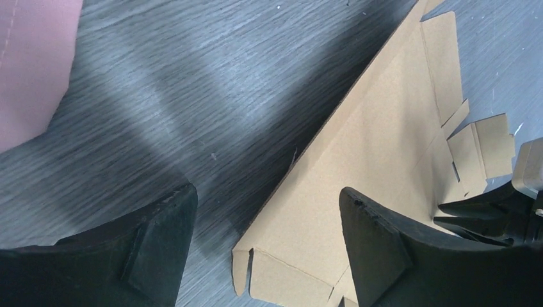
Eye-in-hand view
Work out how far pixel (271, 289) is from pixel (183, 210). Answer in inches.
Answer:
4.7 inches
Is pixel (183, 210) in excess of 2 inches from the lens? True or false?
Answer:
True
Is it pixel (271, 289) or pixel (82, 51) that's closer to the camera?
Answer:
Pixel (82, 51)
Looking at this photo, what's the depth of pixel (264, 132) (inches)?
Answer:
6.5 inches
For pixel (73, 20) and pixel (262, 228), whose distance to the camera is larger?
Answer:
Pixel (262, 228)
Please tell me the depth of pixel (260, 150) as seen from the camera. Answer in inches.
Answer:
6.6 inches
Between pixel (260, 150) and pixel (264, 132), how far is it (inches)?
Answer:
0.5 inches
